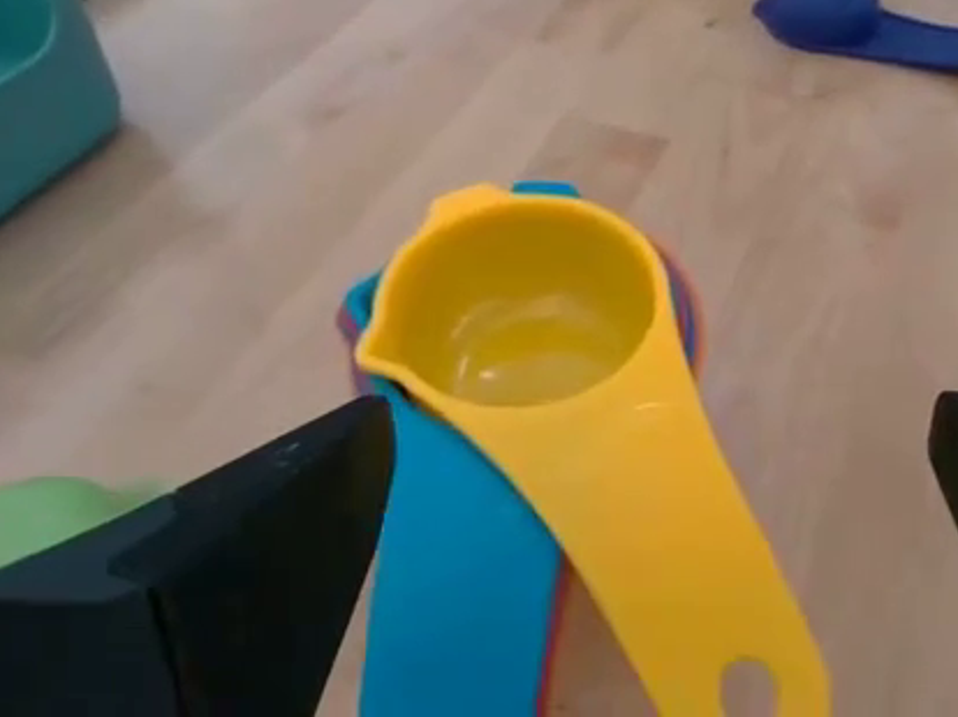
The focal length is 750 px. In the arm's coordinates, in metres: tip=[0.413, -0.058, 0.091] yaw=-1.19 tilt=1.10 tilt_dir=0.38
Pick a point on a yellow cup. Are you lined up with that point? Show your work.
Yellow cup: at (531, 336)
Spot straight below the gripper: (651, 540)
Offset right in the image ~ -0.026 m
Offset up in the image ~ 0.063 m
Image right, in the arm's axes = (cos(yaw), sin(yaw)) = (cos(-1.19), sin(-1.19)) = (0.372, -0.928)
Image up, in the arm's axes = (-sin(yaw), cos(yaw)) = (0.928, 0.372)
Move = offset right * image right + offset up * image up = -0.026 * (0.372, -0.928) + 0.063 * (0.928, 0.372) = (0.049, 0.048) m
New position = tip + move = (0.413, -0.058) + (0.049, 0.048) = (0.462, -0.010) m
Distance to move = sqrt(0.049**2 + 0.048**2) = 0.069 m
Lined up (within 0.02 m)? 0.069 >= 0.02, so no
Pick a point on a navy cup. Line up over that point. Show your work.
Navy cup: at (866, 10)
Spot straight below the gripper: (651, 540)
Offset right in the image ~ 0.111 m
Offset up in the image ~ 0.264 m
Image right, in the arm's axes = (cos(yaw), sin(yaw)) = (cos(-1.19), sin(-1.19)) = (0.372, -0.928)
Image up, in the arm's axes = (-sin(yaw), cos(yaw)) = (0.928, 0.372)
Move = offset right * image right + offset up * image up = 0.111 * (0.372, -0.928) + 0.264 * (0.928, 0.372) = (0.286, -0.005) m
New position = tip + move = (0.413, -0.058) + (0.286, -0.005) = (0.699, -0.063) m
Distance to move = sqrt(0.286**2 + (-0.005)**2) = 0.286 m
Lined up to begin with (within 0.02 m)? 0.286 >= 0.02, so no
